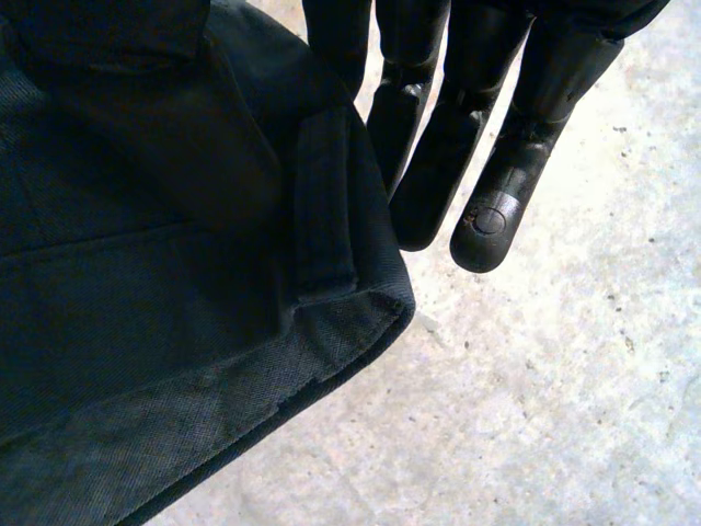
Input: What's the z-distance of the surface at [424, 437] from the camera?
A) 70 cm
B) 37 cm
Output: A)
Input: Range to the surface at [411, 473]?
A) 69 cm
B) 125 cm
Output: A)
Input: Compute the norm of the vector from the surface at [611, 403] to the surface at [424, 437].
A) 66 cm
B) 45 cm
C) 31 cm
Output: C)
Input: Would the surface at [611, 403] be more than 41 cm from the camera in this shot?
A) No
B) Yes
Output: B)
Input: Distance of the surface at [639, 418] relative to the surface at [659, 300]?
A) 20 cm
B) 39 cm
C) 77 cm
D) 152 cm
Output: A)
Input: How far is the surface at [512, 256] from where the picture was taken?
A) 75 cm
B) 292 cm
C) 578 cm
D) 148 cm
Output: A)
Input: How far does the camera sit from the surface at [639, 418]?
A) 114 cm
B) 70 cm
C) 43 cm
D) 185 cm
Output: B)
